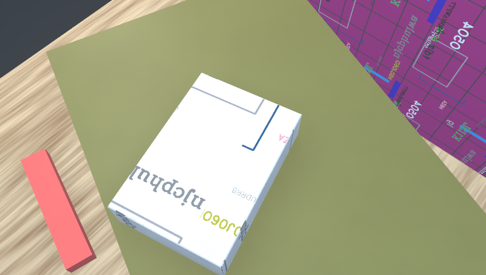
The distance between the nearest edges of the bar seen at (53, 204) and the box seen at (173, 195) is 29 mm.
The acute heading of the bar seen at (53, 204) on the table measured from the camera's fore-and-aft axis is 31 degrees.
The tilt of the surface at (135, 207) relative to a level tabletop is 0 degrees.
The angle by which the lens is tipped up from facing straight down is 29 degrees.
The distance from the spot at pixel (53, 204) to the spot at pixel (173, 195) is 109 mm.
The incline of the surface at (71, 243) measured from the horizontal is 0 degrees.
